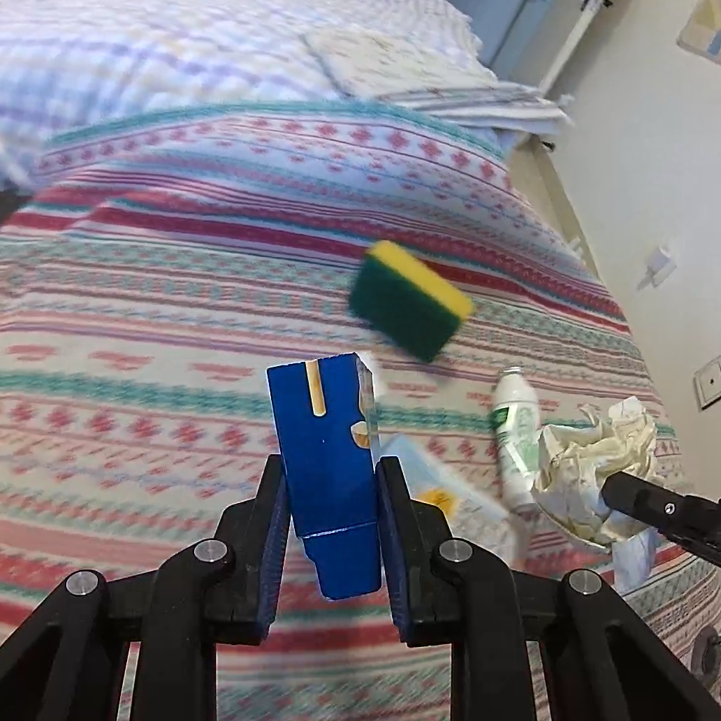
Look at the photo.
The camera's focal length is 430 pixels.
Operator: With the gripper at the image centre, which of its sides is less likely to bump the white bottle @ [513, 439], right or left?
Robot: left
Operator: Is the strip of image to the left of the white bottle @ [513, 439] narrower than the strip to its right?
Robot: no
